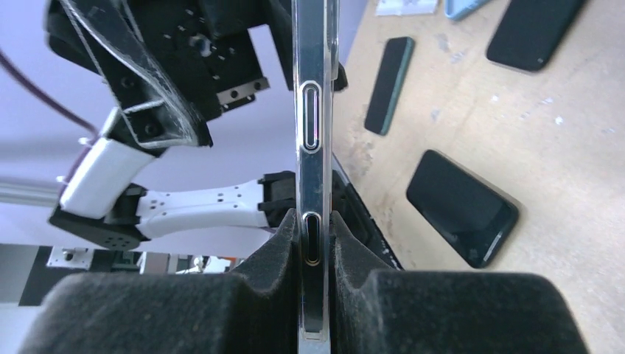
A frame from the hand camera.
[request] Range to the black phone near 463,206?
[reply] approx. 32.7 cm
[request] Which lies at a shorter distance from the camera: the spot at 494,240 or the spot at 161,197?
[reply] the spot at 494,240
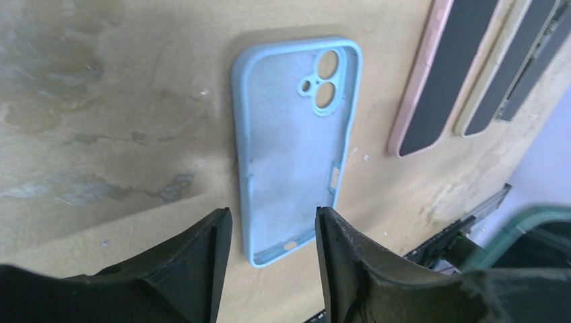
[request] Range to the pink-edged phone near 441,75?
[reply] approx. 22.2 cm
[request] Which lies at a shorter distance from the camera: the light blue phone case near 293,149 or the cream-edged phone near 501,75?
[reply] the light blue phone case
